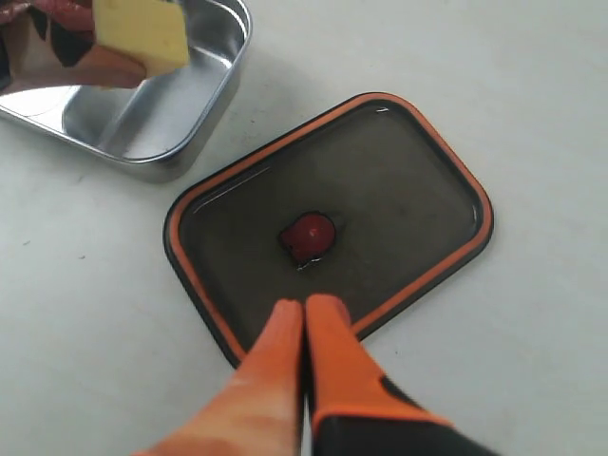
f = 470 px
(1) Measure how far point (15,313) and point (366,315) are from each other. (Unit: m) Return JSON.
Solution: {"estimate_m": 0.234}
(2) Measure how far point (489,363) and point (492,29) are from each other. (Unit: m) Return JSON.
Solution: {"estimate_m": 0.300}
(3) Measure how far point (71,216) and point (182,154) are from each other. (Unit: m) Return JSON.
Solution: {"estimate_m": 0.096}
